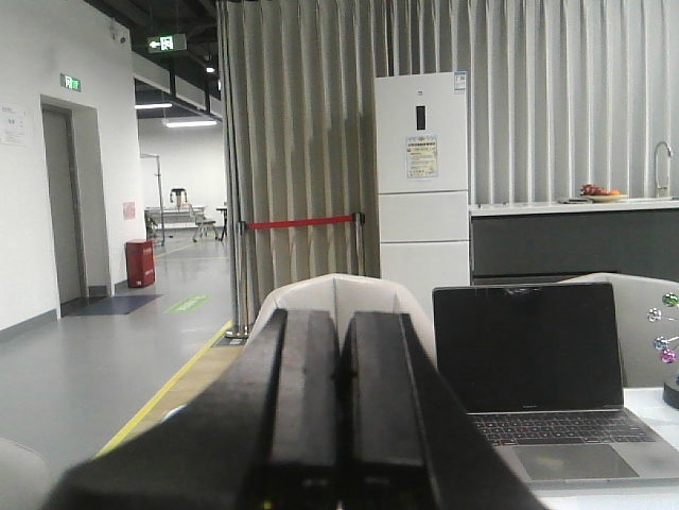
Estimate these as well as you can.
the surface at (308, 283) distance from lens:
131.1 cm
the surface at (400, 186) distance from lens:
347.6 cm
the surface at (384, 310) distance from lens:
127.0 cm
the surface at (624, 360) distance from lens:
116.1 cm
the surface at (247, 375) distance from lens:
8.5 cm
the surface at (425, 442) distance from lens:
7.4 cm
